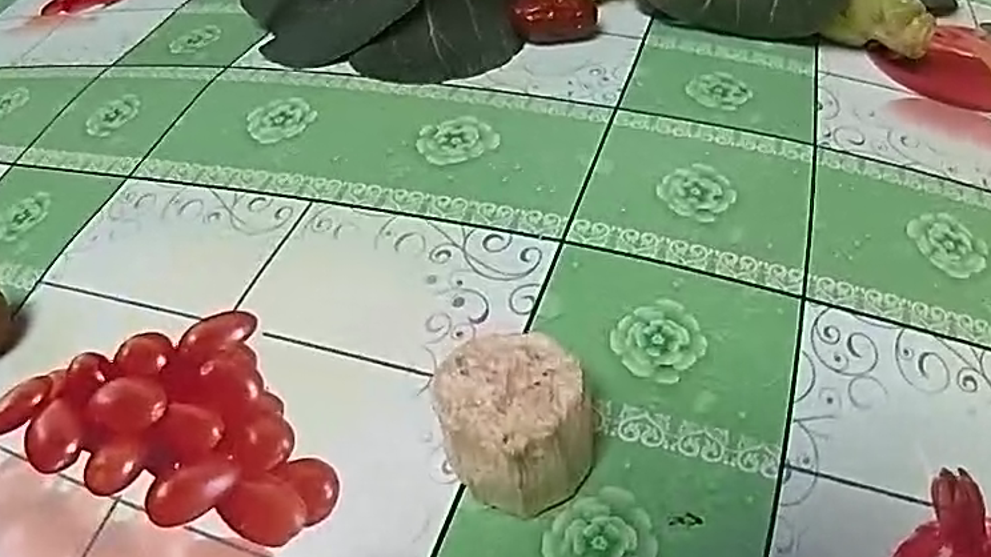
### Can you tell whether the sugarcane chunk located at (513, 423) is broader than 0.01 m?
yes

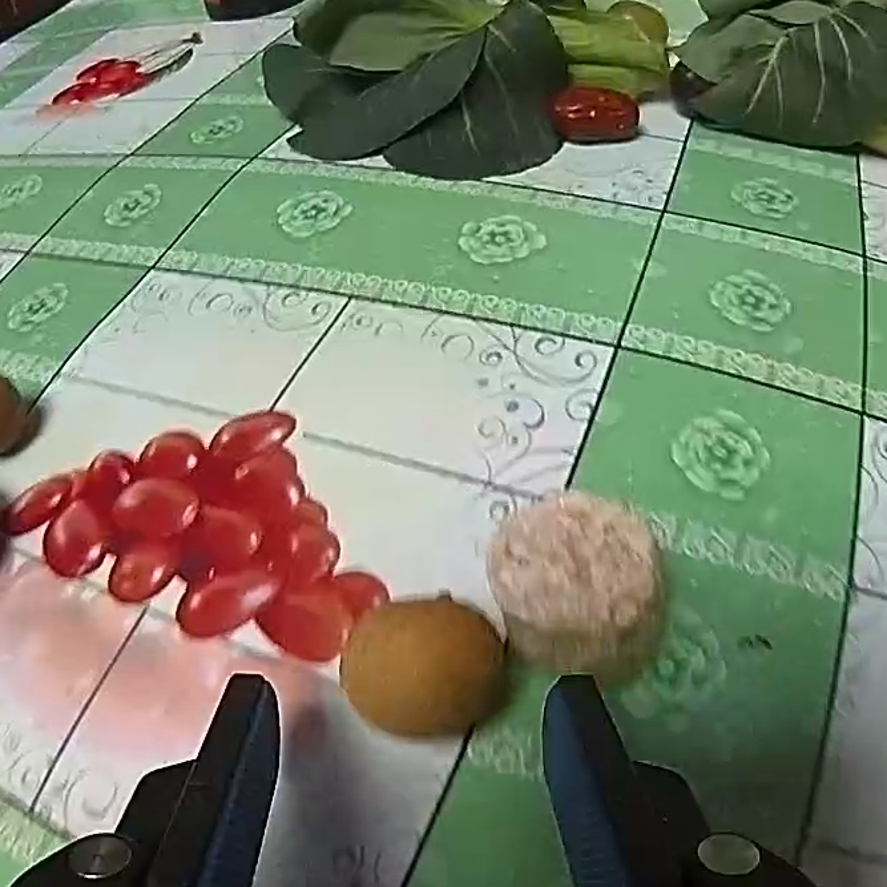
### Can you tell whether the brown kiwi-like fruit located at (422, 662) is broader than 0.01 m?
yes

